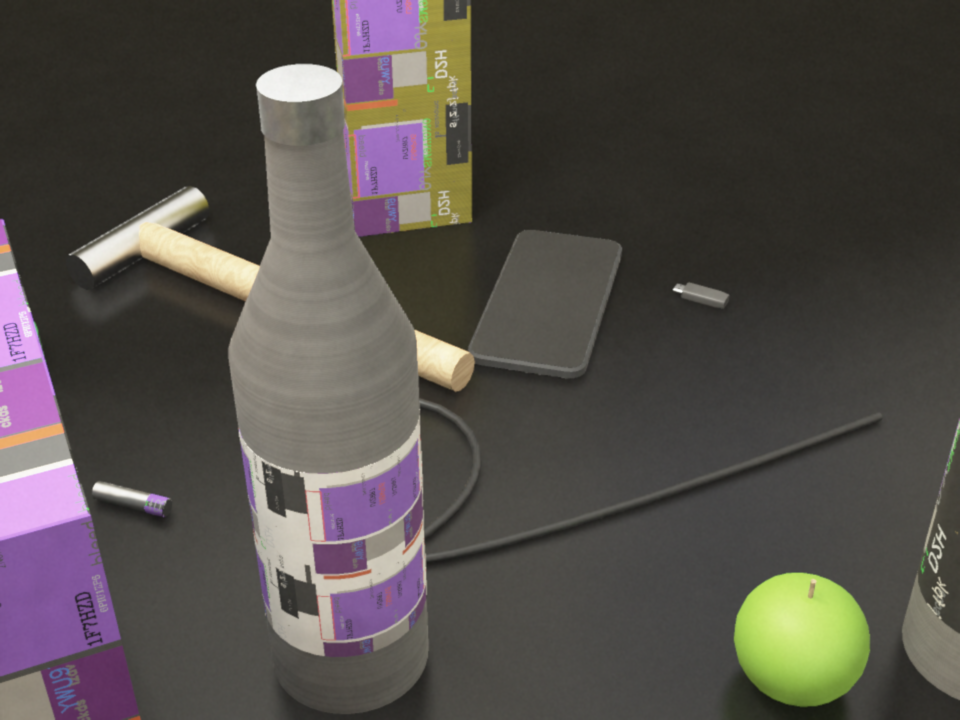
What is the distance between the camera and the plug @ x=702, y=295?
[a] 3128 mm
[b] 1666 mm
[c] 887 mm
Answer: c
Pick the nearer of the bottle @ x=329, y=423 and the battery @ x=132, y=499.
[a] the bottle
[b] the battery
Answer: a
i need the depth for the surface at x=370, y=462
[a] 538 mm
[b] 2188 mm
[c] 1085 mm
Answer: a
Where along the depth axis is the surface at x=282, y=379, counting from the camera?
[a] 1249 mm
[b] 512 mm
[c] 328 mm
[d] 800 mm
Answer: b
